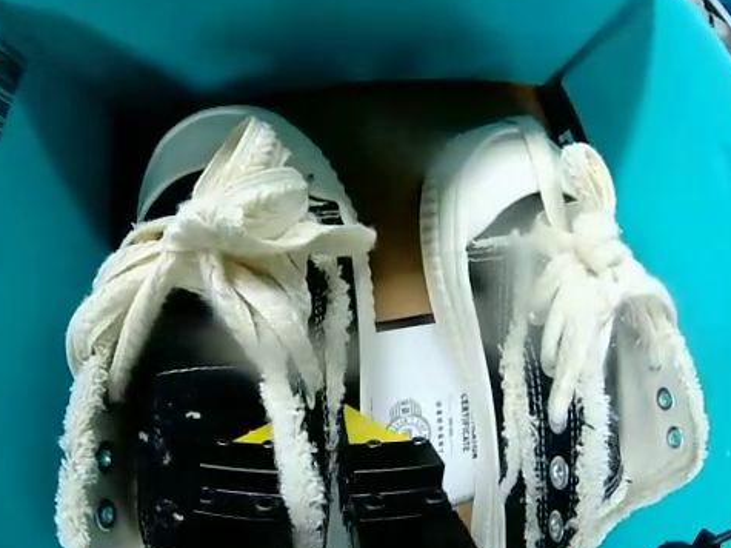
1. distance camera the spot at pixel [285, 265]
(A) 15 centimetres
(B) 8 centimetres
(B)
2. Does the printed card at [423, 390] fall at a range of less than 30 centimetres from the camera?
(A) No
(B) Yes
(B)
3. Relative to the camera, is the spot at pixel [285, 385] nearer than the spot at pixel [396, 288]?
(A) Yes
(B) No
(A)
4. What depth does the camera see the spot at pixel [113, 168] at?
(A) 5 centimetres
(B) 11 centimetres
(C) 18 centimetres
(D) 7 centimetres
(B)
5. Estimate the camera's range to the spot at pixel [480, 528].
(A) 13 centimetres
(B) 9 centimetres
(A)
6. What depth would a depth sensor at the camera report for the spot at pixel [110, 302]?
(A) 6 centimetres
(B) 19 centimetres
(C) 33 centimetres
(D) 11 centimetres
(A)
7. what depth is the spot at pixel [470, 153] at
(A) 22 centimetres
(B) 39 centimetres
(C) 12 centimetres
(D) 70 centimetres
(C)
